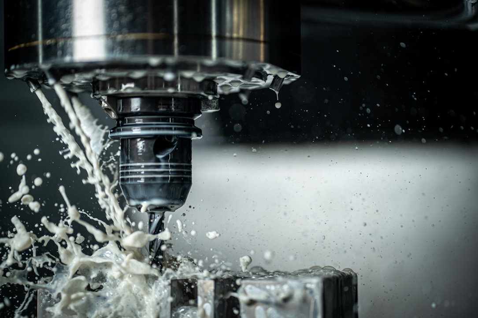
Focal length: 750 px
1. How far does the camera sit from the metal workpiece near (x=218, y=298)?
52.3 cm
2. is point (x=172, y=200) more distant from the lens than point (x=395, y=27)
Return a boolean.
false
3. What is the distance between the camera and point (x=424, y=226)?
68.0 cm
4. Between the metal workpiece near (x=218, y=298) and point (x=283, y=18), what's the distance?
20.3 cm
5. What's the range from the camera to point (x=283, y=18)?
53.5 cm
